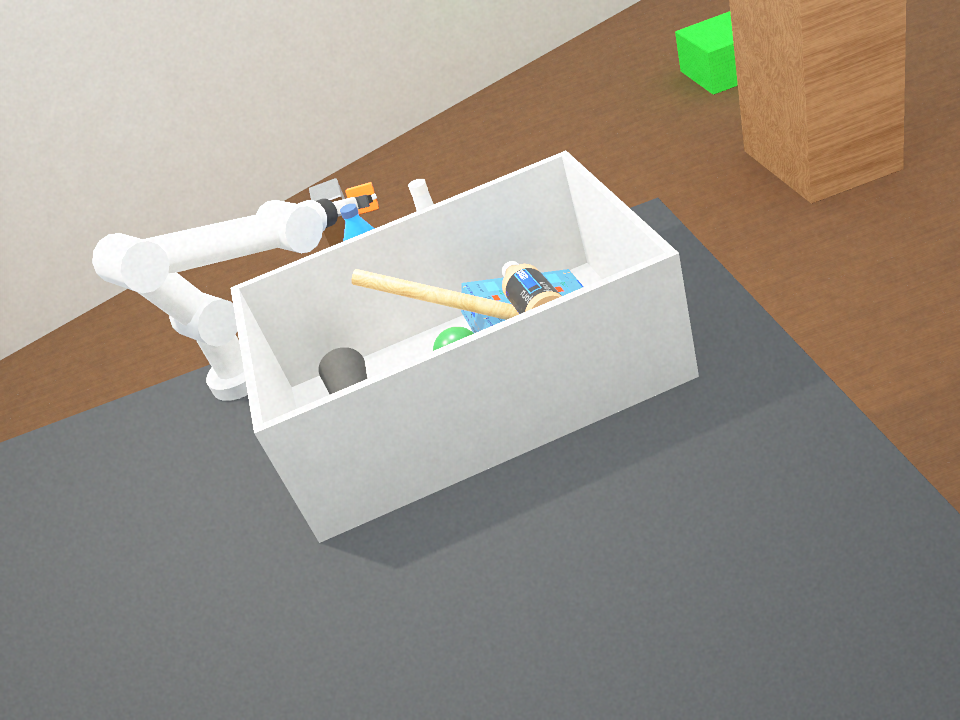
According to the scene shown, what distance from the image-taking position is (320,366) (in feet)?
4.874

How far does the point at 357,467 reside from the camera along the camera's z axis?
1214mm

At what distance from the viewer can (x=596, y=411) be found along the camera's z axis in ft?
4.238

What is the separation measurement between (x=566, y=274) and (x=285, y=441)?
1.927 feet

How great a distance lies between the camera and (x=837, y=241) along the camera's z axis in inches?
118.89

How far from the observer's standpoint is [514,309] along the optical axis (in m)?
1.344

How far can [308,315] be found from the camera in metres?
1.508

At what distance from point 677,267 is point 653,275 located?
0.116ft

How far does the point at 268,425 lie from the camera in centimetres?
113.9

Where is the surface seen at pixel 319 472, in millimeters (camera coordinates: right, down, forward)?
(-215, 151, 1199)

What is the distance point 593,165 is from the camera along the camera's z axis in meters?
3.906

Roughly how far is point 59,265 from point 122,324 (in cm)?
40.5

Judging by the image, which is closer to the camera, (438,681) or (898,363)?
(438,681)

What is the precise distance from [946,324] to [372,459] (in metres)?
2.038

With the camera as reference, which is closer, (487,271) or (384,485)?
(384,485)

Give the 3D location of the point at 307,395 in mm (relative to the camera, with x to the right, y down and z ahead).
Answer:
(-298, 61, 1542)

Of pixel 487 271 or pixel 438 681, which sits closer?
pixel 438 681
